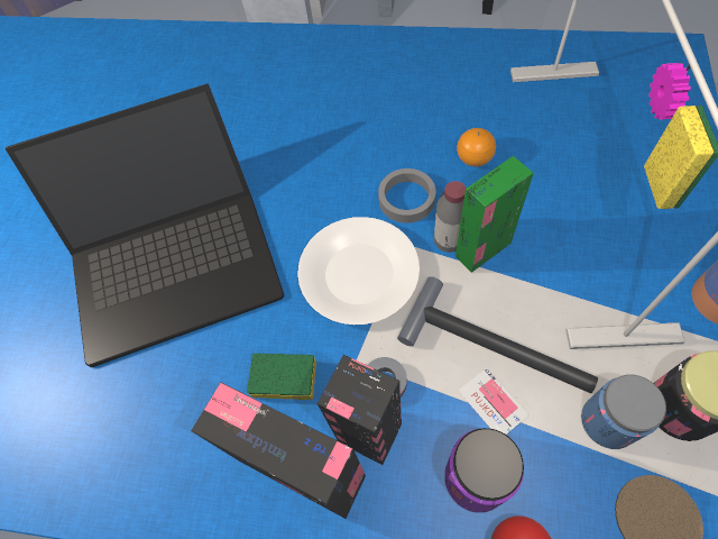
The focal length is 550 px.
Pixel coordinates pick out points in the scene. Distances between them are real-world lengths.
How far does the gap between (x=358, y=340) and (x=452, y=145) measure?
1.340 feet

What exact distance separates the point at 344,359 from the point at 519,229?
0.445m

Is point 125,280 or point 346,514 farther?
point 125,280

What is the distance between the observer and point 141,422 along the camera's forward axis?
0.807 metres

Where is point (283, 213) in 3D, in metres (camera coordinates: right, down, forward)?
(-0.132, -0.096, 0.962)

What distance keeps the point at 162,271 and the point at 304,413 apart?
34.0 centimetres

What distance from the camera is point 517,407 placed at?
30.49 inches

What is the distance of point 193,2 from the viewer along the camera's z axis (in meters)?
2.481

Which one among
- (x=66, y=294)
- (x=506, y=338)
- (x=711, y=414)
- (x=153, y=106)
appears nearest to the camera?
(x=711, y=414)

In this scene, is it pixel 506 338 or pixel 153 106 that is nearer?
pixel 506 338

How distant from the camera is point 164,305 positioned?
881 millimetres

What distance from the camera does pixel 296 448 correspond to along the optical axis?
0.578 metres

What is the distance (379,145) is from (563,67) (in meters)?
0.387

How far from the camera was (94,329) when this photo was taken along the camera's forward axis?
0.871m

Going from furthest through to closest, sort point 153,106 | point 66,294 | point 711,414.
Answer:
1. point 66,294
2. point 153,106
3. point 711,414

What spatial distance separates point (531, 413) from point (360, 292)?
0.306 m

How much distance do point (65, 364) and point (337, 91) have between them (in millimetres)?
686

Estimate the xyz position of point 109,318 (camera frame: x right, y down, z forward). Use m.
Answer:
(-0.396, 0.077, 0.878)

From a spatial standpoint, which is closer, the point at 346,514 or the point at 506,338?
the point at 346,514

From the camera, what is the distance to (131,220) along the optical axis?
93.9 cm

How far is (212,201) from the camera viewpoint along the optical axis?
0.960 meters

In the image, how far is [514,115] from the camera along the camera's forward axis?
3.368 ft

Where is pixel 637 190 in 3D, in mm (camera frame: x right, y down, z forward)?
(468, -133, 929)
